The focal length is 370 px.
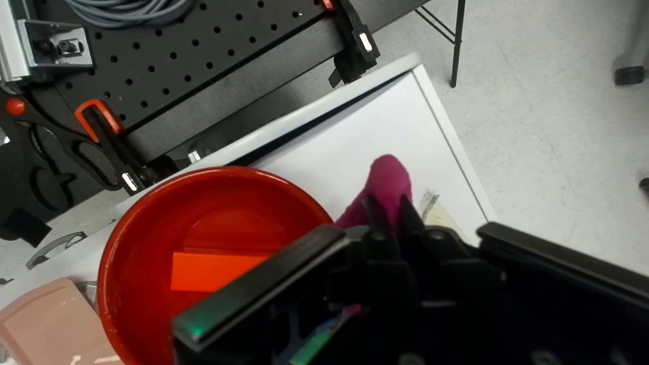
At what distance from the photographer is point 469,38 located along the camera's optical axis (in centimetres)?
113.9

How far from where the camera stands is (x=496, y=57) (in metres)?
1.159

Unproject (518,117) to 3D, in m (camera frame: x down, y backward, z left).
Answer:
(-0.207, -1.197, -0.628)

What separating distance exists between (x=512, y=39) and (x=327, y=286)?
128.6cm

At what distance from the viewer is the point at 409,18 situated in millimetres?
1102

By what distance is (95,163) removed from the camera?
39.1cm

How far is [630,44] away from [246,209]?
148.2 centimetres

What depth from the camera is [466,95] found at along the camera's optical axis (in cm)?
116.3

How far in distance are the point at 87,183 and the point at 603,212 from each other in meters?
1.509

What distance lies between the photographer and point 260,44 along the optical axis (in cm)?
38.2

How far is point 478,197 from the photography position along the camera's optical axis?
302 mm

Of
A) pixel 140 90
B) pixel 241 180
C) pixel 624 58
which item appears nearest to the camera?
pixel 241 180

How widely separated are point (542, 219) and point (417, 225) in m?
1.333

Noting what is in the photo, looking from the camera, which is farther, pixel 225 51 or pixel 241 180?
pixel 225 51

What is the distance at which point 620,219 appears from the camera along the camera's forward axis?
4.244 feet

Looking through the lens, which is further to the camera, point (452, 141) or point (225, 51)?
point (225, 51)

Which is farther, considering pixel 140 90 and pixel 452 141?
pixel 140 90

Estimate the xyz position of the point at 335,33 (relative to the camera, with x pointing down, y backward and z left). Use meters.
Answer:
(-0.159, -0.398, -0.013)

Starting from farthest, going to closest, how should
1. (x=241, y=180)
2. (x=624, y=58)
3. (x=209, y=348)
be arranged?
(x=624, y=58) → (x=241, y=180) → (x=209, y=348)

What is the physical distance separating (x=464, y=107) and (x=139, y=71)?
3.343 feet

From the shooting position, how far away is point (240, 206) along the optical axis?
0.866ft

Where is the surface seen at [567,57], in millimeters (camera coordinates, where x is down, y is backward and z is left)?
(-399, -1186, -777)

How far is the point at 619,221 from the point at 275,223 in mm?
1478
